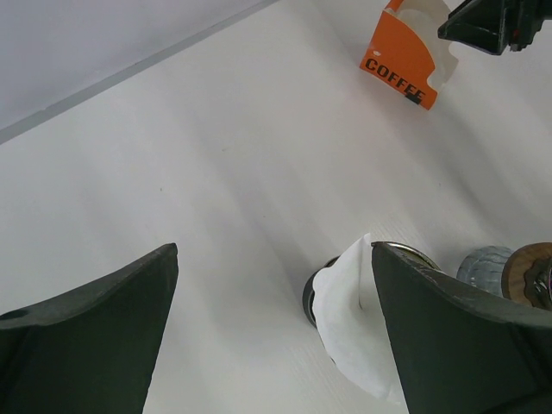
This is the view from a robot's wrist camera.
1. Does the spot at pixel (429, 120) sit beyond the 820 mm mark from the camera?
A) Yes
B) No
B)
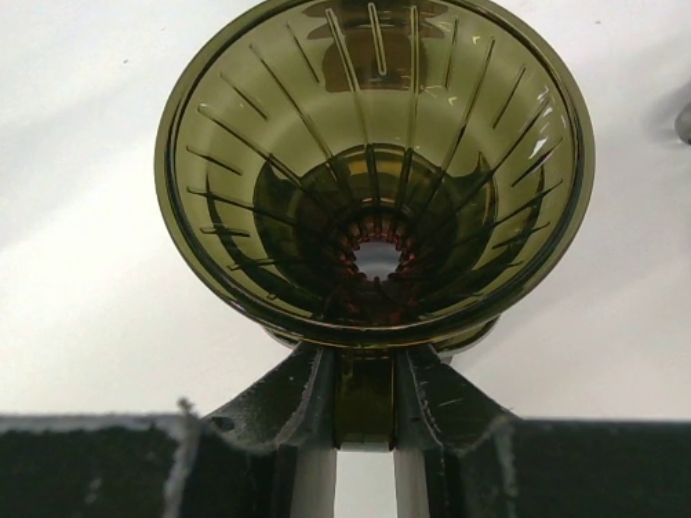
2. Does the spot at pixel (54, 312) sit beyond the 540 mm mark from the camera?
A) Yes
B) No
B)
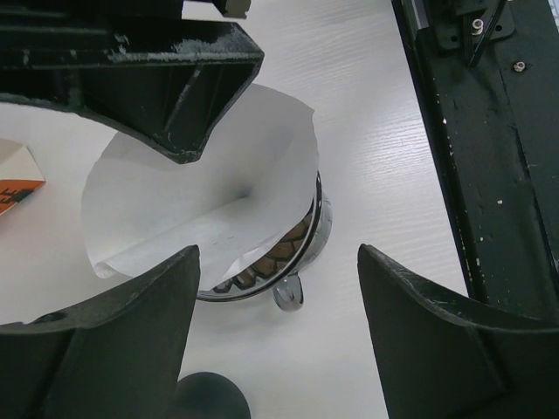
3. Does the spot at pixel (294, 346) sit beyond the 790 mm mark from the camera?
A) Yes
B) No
B)
